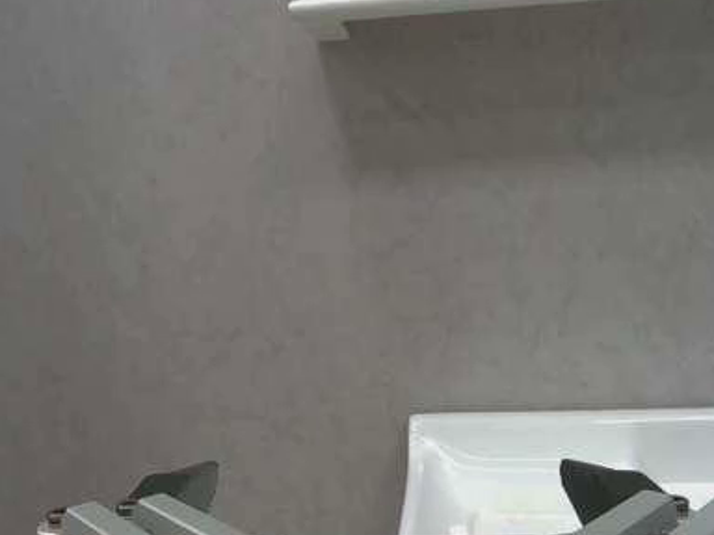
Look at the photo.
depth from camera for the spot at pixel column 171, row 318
approximately 752 mm

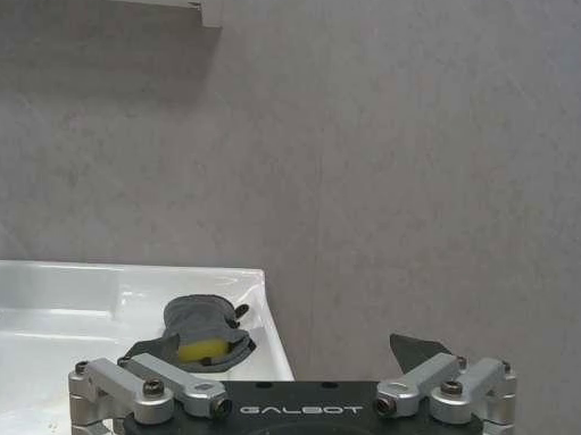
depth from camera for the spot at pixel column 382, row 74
approximately 715 mm

